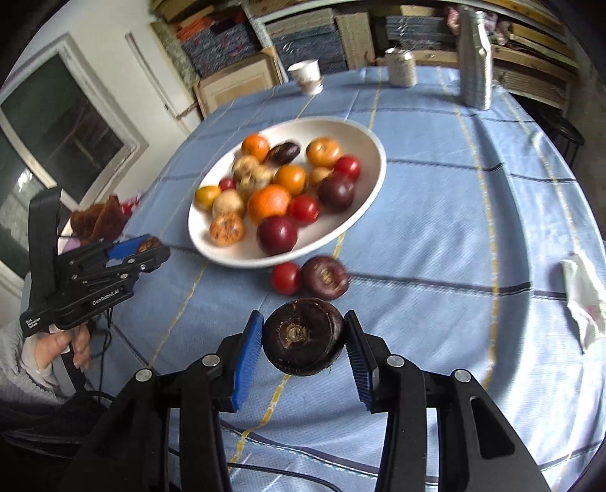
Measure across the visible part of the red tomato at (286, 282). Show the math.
Physical size ~ 2.8 cm
Opposite edges: (286, 262), (286, 294)
Size in pixels = 294 - 262 = 32 px
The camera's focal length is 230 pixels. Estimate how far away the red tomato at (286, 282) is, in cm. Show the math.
Depth = focal length * physical size / size in pixels = 230 * 2.8 / 32 = 20.1 cm
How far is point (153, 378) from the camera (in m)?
0.060
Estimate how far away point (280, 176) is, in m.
0.251
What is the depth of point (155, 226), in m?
0.380
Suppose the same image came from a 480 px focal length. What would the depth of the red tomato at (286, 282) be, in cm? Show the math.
Depth = focal length * physical size / size in pixels = 480 * 2.8 / 32 = 42.0 cm
